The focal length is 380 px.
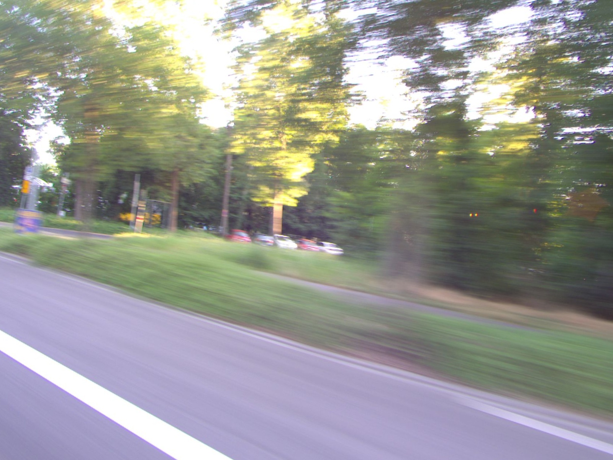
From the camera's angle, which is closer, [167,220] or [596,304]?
[596,304]

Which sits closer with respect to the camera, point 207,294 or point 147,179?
point 207,294

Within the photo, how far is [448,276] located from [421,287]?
3.28ft

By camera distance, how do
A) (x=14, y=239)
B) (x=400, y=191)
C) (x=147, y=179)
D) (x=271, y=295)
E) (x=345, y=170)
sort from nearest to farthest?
(x=400, y=191)
(x=271, y=295)
(x=345, y=170)
(x=14, y=239)
(x=147, y=179)

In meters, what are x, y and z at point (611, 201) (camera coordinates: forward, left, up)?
(9.78, -7.89, 0.71)

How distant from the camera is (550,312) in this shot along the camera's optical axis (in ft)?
38.7

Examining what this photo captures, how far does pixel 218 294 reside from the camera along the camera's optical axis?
269 inches

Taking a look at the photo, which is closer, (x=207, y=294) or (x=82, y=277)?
(x=207, y=294)

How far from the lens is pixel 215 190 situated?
4111 centimetres

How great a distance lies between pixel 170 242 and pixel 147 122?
7778mm

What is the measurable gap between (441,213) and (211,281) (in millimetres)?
7938

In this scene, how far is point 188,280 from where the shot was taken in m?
7.42

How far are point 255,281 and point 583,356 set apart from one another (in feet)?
17.5

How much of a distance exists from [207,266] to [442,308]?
6.77 meters

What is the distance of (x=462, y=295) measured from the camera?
12619mm

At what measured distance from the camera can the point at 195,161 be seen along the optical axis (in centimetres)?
3252

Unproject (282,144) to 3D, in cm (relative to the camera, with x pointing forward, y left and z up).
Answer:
(710, 45, 154)

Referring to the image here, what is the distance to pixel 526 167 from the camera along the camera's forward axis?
626 cm

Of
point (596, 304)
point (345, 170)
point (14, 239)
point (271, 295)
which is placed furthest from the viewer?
point (596, 304)

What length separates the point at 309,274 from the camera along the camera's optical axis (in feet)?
43.8

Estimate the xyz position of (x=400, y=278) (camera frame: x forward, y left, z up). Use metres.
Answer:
(5.80, -1.44, -0.73)

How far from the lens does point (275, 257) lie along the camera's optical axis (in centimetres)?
1594

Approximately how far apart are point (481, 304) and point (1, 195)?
3988 centimetres
